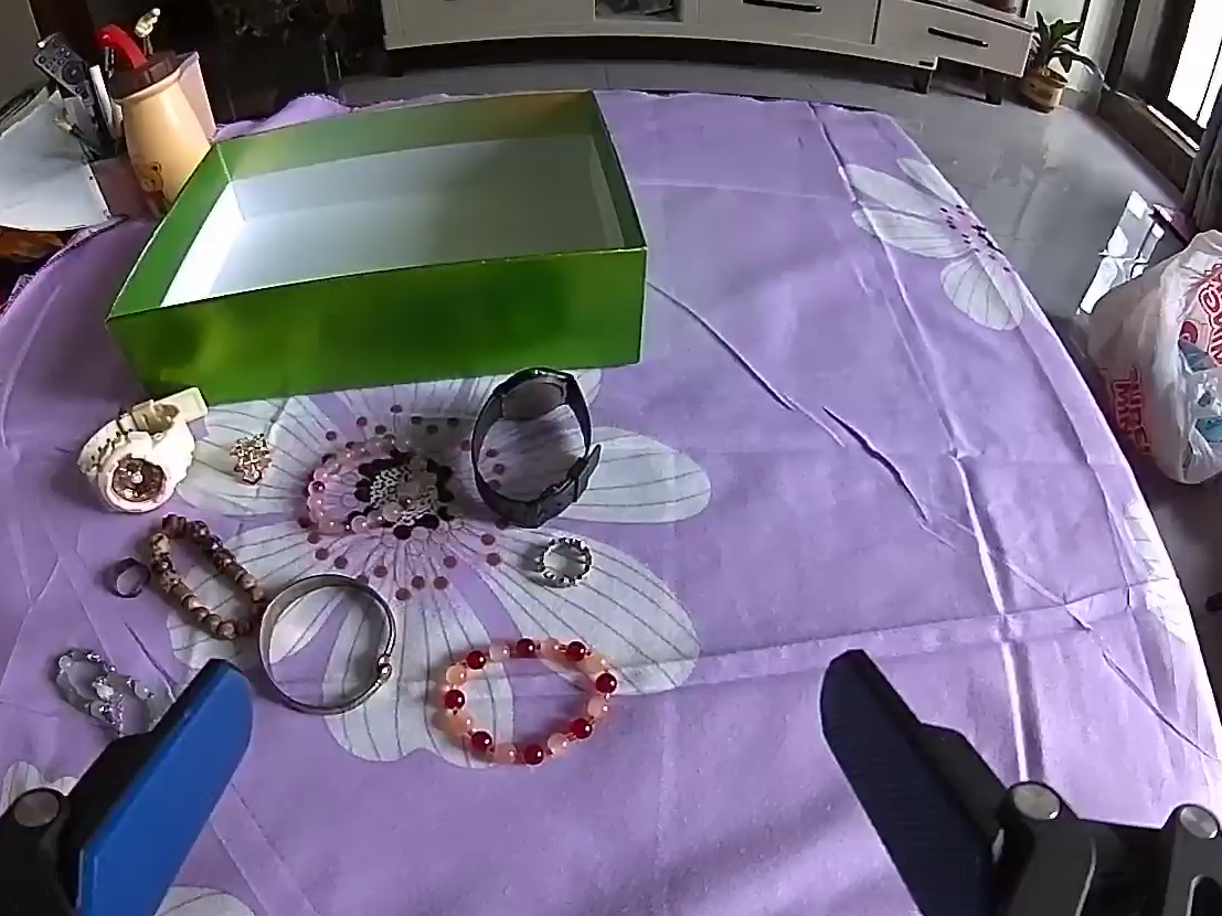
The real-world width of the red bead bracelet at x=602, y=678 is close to 6.3 cm.
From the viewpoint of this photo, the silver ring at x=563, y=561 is 28.2 cm away.
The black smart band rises 2.8 cm from the work surface.
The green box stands 7.3 cm high.
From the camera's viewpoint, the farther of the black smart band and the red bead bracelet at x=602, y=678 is the black smart band.
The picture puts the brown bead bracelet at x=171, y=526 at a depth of 29.0 cm.
